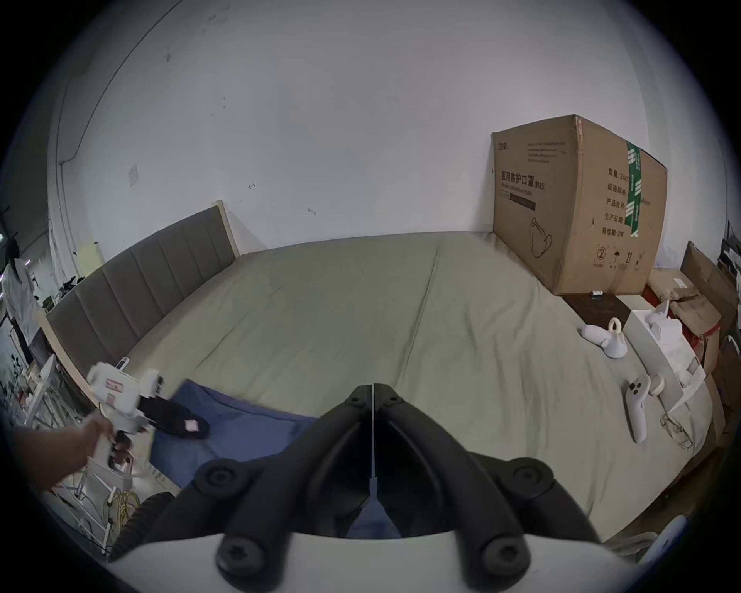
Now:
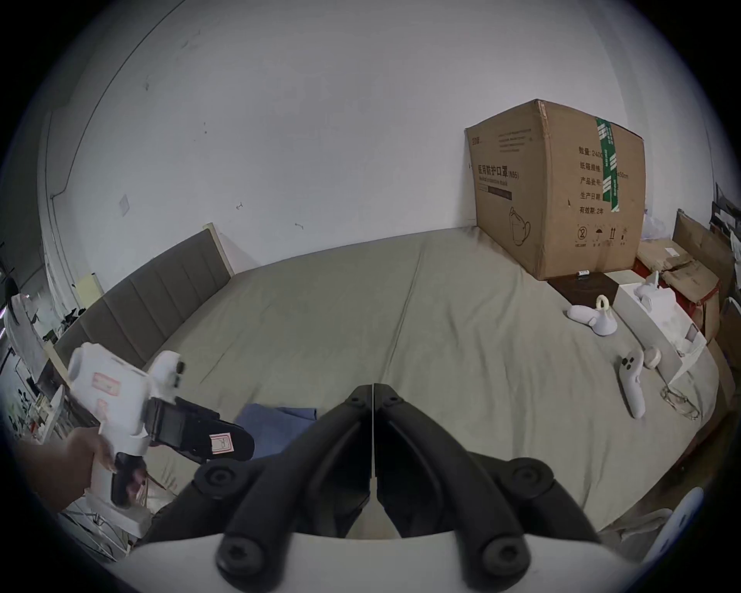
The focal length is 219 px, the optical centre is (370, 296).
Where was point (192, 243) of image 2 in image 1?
[199, 219]
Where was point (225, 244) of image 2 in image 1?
[234, 224]
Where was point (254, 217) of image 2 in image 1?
[267, 198]
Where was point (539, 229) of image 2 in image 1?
[561, 244]
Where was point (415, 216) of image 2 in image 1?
[433, 215]
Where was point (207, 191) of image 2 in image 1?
[221, 167]
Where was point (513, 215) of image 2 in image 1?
[535, 226]
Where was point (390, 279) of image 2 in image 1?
[406, 276]
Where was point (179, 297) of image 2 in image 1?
[181, 274]
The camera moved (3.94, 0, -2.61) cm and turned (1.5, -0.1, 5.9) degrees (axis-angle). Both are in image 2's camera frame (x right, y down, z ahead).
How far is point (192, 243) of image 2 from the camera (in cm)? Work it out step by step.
In image 1: (199, 219)
Lens distortion: too large to triangulate
Depth: about 95.2 cm
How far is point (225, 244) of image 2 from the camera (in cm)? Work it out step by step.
In image 1: (234, 224)
Lens distortion: too large to triangulate
Depth: about 119.9 cm
